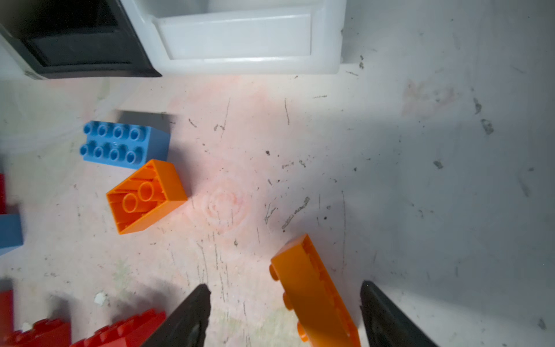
**Along the tool's up/down axis, how far is the blue brick at (120, 145) from the gripper's pointing line (centimetres)? No need to be exact.**
4 up

**Tell me how far the end effector's fingertips are from the orange studded plastic brick at (149, 194). (in centimetres) No need to be exact. Just the number.**
12

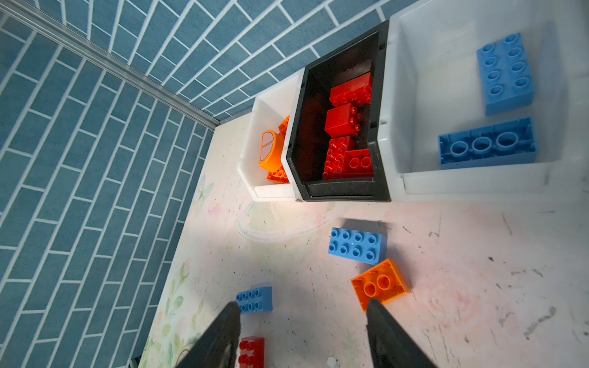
**Along the tool's up/down axis, how far is the red lego at (354, 91) from the gripper's pointing line (centimetres)? No need to be exact.**
7 up

**Tell me how far the end effector's fingertips are from the blue lego at (504, 67). (in centimetres) No need to be exact. Just the number.**
27

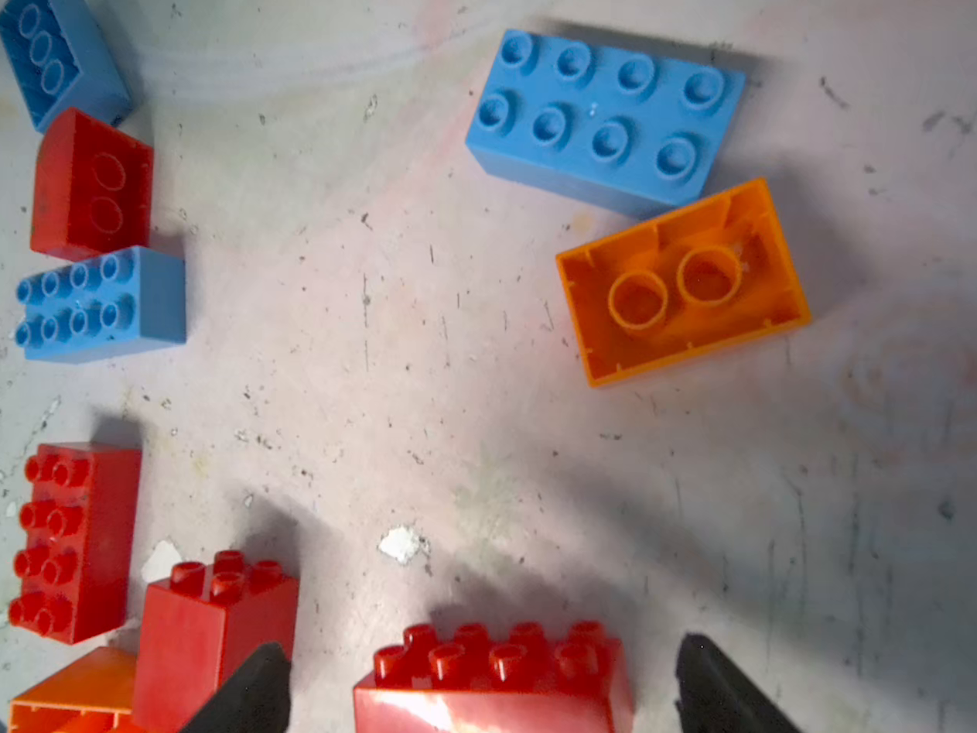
**Along the tool's up/down axis, how far is the blue brick at (603, 125) from the gripper's pointing line (centimetres)? No need to be exact.**
8 up

**Tell me how far the end effector's fingertips are from the orange studded plastic brick at (686, 286). (in centimetres) No need to be exact. Just the number.**
9

